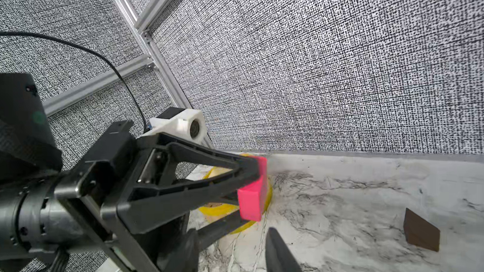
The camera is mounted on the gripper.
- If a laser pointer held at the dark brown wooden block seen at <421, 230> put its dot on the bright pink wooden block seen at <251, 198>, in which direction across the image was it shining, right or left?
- Left.
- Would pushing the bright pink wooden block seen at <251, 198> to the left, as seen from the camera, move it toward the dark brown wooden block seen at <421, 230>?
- No.
